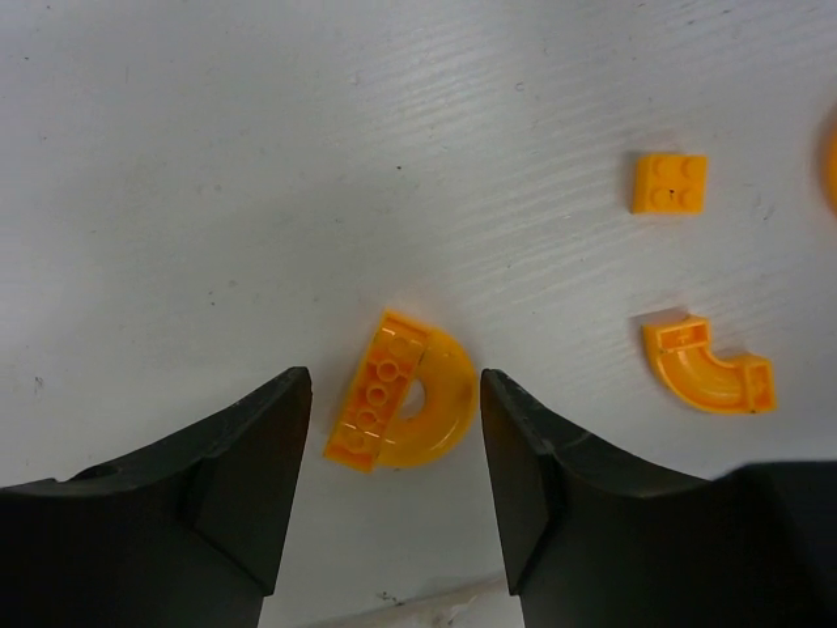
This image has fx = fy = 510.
Question: Left or right: which direction should I push the orange curved lego at pixel x=725, y=386 to close its gap with the photo's centre line? Return JSON.
Answer: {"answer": "left"}

Question: Seen from the camera, would moving leftward make the gripper's sideways miss of the orange curved lego at pixel x=725, y=386 worse? Return JSON.
Answer: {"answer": "yes"}

